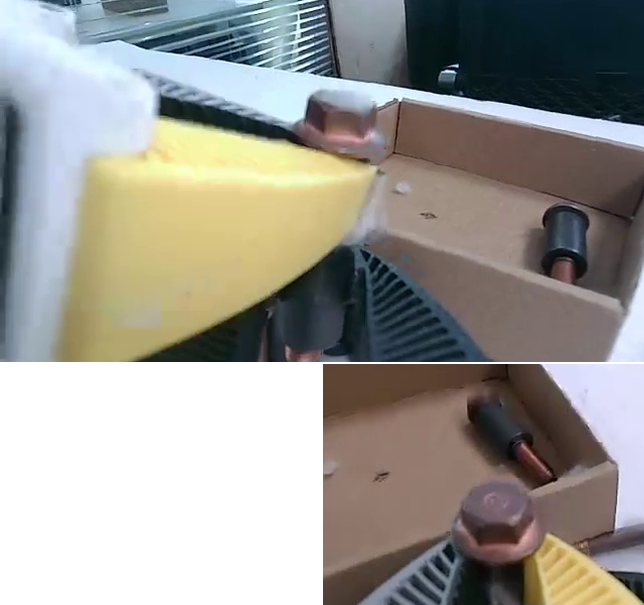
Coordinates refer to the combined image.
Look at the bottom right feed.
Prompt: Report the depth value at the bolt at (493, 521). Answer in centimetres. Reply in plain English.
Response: The bolt at (493, 521) appears at a camera distance of 11.0 cm.

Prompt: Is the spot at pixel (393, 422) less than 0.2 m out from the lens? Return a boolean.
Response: false

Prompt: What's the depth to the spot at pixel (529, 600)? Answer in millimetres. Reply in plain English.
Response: The spot at pixel (529, 600) appears at a camera distance of 118 mm.

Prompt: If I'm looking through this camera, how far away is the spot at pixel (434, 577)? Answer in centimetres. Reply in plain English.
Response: The camera is separated from the spot at pixel (434, 577) by 10.7 cm.

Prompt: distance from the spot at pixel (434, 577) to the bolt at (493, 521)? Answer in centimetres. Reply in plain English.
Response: A string stretched from the spot at pixel (434, 577) to the bolt at (493, 521) would measure 1.7 cm.

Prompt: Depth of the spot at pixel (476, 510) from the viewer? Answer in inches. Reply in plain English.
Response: The z-distance from the camera to the spot at pixel (476, 510) is 4.5 in.

